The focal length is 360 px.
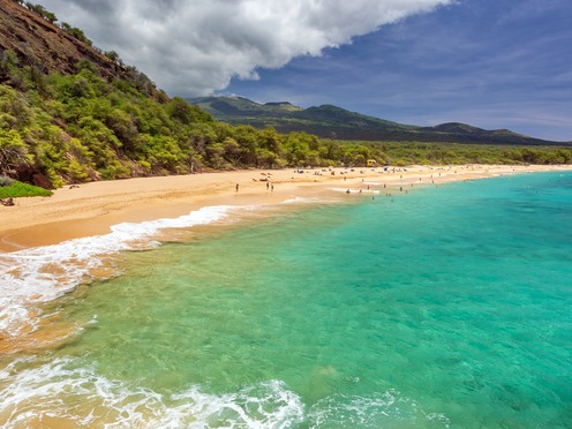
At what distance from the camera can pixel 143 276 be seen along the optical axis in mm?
13019

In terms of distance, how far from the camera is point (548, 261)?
1771 cm

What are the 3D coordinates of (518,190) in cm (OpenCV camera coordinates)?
(3441, -357, 5538)

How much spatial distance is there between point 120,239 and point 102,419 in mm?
12433

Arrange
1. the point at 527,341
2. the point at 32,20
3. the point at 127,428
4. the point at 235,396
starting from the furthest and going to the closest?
the point at 32,20 > the point at 527,341 > the point at 235,396 > the point at 127,428

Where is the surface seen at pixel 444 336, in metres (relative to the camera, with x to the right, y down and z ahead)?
(4.20, 3.24, 9.97)

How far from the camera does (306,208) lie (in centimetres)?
3080

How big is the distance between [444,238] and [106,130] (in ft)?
107

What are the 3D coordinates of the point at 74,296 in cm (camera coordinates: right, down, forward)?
(-642, 249, 1089)

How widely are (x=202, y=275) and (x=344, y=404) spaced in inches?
309

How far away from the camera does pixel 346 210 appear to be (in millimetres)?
31003

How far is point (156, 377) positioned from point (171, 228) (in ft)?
44.8

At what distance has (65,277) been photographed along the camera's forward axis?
40.2ft

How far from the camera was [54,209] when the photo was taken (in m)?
20.9

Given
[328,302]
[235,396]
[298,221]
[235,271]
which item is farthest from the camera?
[298,221]

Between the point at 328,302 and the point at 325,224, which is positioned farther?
the point at 325,224

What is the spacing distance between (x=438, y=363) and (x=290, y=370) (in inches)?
137

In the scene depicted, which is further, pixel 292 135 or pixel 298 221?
pixel 292 135

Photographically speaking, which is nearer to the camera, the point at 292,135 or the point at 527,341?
the point at 527,341

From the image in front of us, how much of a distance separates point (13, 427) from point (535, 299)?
1472cm

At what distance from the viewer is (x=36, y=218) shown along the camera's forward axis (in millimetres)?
18686

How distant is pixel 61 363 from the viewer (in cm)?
765

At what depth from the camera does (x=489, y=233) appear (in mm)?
23901
